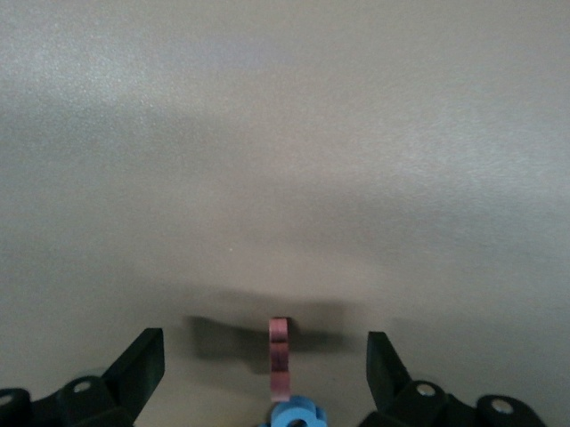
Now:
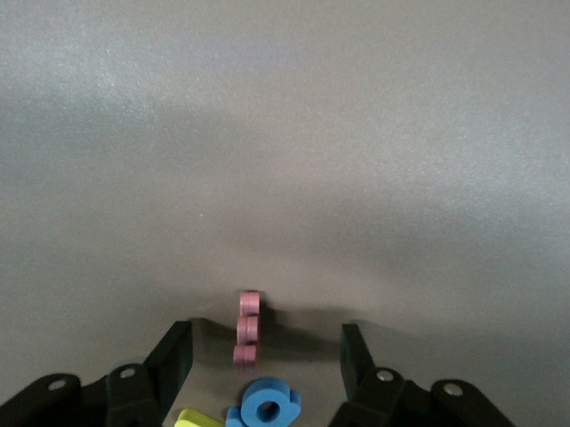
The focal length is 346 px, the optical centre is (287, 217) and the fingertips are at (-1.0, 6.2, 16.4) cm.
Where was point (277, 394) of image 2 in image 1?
[304, 412]
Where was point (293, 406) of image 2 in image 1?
[320, 423]
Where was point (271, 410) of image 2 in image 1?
[298, 426]
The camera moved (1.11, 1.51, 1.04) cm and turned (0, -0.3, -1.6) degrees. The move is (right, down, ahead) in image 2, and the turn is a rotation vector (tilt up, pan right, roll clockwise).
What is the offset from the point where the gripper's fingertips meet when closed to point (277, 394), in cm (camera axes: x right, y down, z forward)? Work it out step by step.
Match in image 1: (304, 412)
Lens distortion: small
Corrected for the turn = (304, 412) rotated by (0, 0.3, 1.6) degrees = (300, 412)
Parallax in x = 300 - 277 = 23 px
Pixels from centre = 300 - 287 = 13 px
Depth = (focal length * move right - pixels from centre * move ahead) / parallax = (346 * 1.11 - 13 * 1.04) / 23 = (384.06 - 13.52) / 23 = 370.54 / 23 = 16.1 cm
Right of the camera = (x - centre x) * depth / focal length = (277 - 287) * 16.1 / 346 = -0.5 cm
Down from the camera = (y - centre y) * depth / focal length = (394 - 217) * 16.1 / 346 = 8.2 cm
Offset = (right, down, depth) - fingertips = (-0.5, 8.2, 16.1) - (-1.0, 6.2, 16.4) = (0.5, 2.0, -0.3) cm
Between the fingers? no
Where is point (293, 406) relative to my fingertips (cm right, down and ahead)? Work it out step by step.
Match in image 1: (320, 423)
Lens distortion: small
Corrected for the turn = (320, 423) rotated by (0, 0.3, 1.6) degrees = (316, 424)
Parallax in x = 316 - 293 = 23 px
Pixels from centre = 316 - 287 = 29 px
Depth = (focal length * move right - pixels from centre * move ahead) / parallax = (346 * 1.11 - 29 * 1.04) / 23 = (384.06 - 30.16) / 23 = 353.9 / 23 = 15.4 cm
Right of the camera = (x - centre x) * depth / focal length = (293 - 287) * 15.4 / 346 = 0.3 cm
Down from the camera = (y - centre y) * depth / focal length = (406 - 217) * 15.4 / 346 = 8.4 cm
Offset = (right, down, depth) - fingertips = (0.3, 8.4, 15.4) - (-1.0, 6.2, 16.4) = (1.3, 2.2, -1.0) cm
Between the fingers? no
